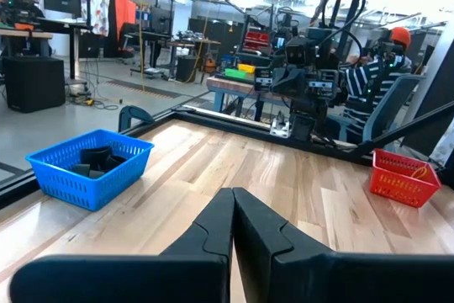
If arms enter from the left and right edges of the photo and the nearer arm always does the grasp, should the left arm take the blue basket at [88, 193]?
Yes

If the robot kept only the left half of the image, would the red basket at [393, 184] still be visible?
No

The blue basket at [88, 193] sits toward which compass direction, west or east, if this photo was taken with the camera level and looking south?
East

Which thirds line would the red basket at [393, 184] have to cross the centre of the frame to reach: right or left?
Left

